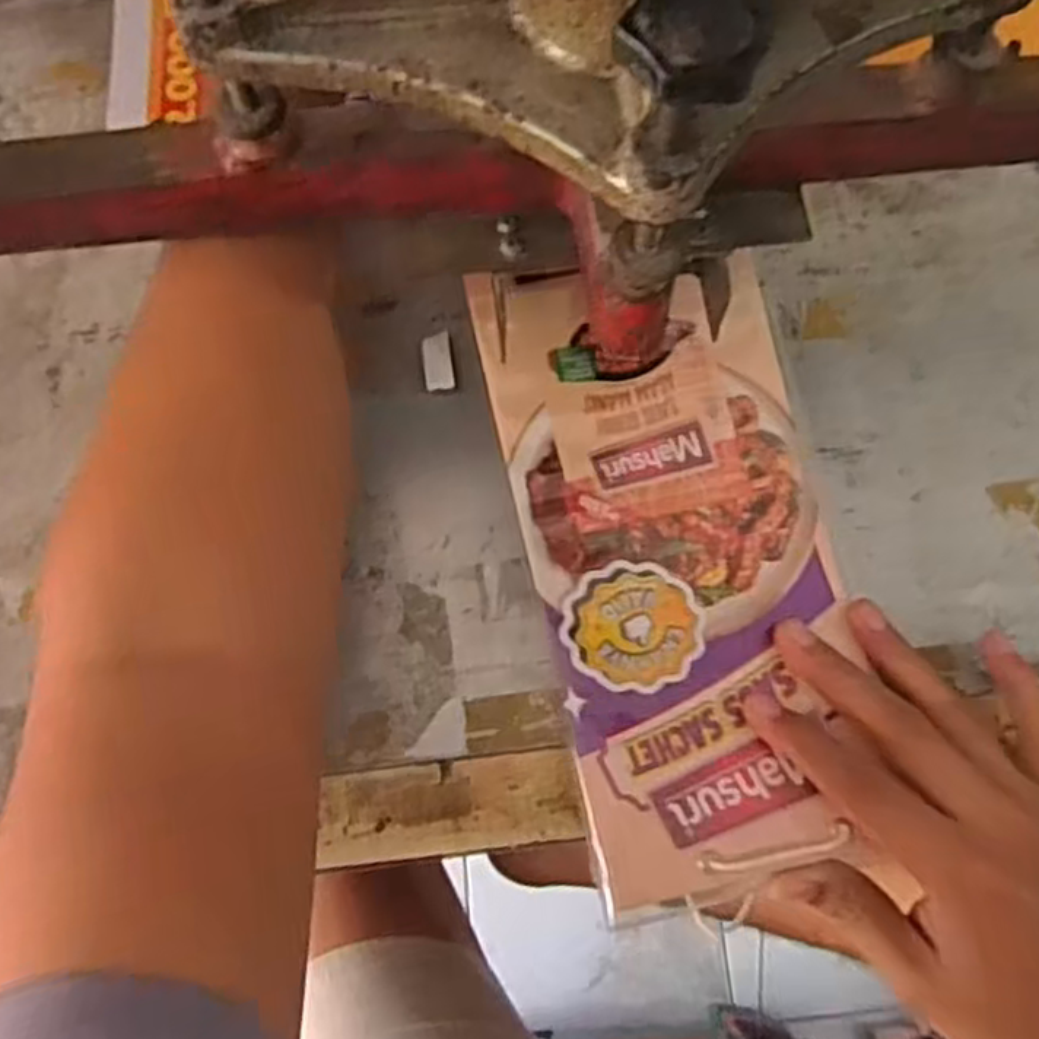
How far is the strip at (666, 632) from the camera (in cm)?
40.7
